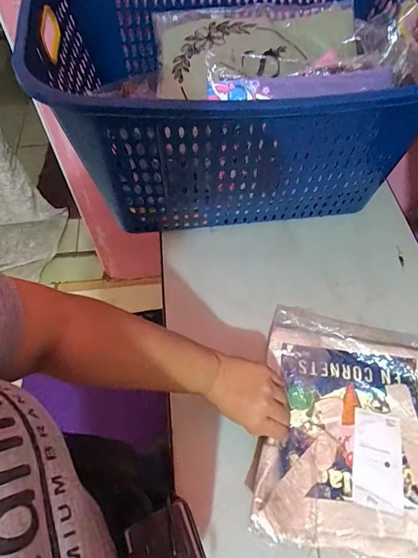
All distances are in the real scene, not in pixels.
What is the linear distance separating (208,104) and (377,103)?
205 millimetres

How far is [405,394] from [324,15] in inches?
23.86

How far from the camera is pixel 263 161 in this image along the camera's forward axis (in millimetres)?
520

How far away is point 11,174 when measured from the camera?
1.055 m

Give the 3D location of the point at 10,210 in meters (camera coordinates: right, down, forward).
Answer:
(-0.631, -0.223, 1.280)

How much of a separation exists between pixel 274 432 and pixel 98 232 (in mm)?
937

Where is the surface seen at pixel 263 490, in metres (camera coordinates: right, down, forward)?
(0.063, 0.235, 0.460)

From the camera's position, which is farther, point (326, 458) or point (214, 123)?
point (326, 458)

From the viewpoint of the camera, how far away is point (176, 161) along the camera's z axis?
1.647 ft

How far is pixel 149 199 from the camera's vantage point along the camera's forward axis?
1.889 feet

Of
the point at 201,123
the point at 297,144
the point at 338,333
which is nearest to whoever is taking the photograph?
the point at 201,123

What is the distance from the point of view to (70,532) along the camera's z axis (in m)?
0.210

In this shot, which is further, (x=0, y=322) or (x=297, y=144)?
(x=297, y=144)

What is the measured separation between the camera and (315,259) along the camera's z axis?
2.140 ft

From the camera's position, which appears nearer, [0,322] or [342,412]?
[0,322]

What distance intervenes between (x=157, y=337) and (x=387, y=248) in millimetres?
452

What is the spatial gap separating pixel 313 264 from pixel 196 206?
0.218 meters

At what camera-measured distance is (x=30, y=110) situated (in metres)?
1.572

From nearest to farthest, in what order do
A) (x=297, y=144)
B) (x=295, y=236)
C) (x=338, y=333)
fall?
(x=297, y=144)
(x=338, y=333)
(x=295, y=236)

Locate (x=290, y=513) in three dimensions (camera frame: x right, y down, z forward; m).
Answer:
(0.093, 0.262, 0.463)

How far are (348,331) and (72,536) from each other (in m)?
0.470

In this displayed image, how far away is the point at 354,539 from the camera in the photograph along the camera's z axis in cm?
45.6

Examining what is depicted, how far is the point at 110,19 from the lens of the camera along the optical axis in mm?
707
